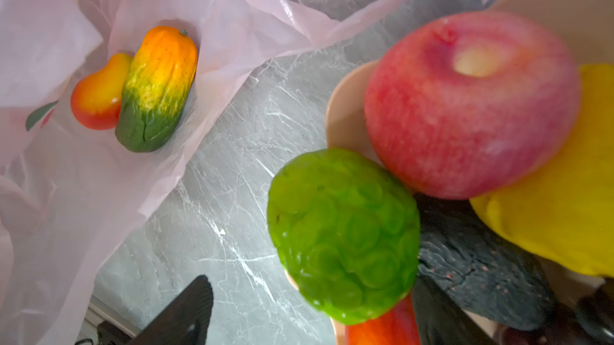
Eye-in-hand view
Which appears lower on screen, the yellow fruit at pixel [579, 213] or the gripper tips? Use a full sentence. The gripper tips are lower in the photo.
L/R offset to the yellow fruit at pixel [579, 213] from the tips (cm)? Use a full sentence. Centering the tool tip on the yellow fruit at pixel [579, 213] calls for a sideways translation of 8.5 cm to the right.
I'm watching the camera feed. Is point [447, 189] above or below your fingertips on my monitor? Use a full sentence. Point [447, 189] appears above the fingertips in the camera image.
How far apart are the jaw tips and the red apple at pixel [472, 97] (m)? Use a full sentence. Measured from the fingertips, the red apple at pixel [472, 97] is 0.084 m away.
